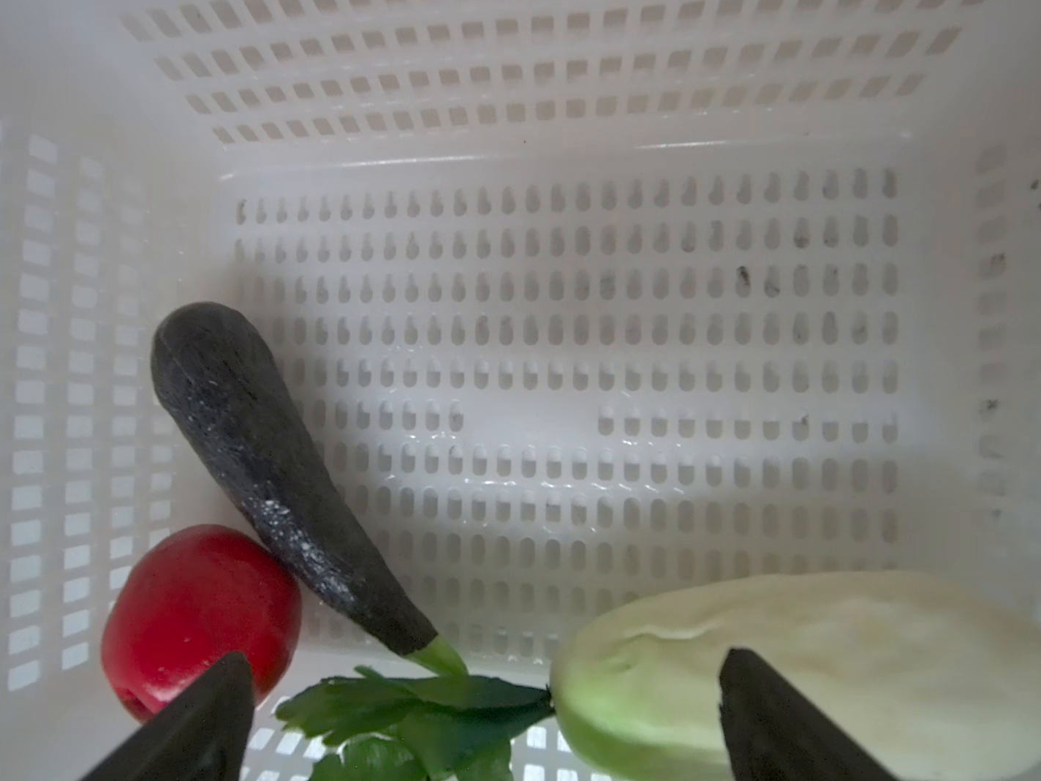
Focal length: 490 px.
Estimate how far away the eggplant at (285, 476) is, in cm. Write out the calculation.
True span ≈ 14.6 cm
Edge pixels: (171, 313), (415, 661)
Span in pixels = sqrt((415 - 171)^2 + (661 - 313)^2) = 425 px
Distance from the camera = focal length * true span / span in pixels = 490 * 14.6 / 425 = 16.8 cm
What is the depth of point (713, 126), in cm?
17.6
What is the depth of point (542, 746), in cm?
17.2
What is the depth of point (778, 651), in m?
0.130
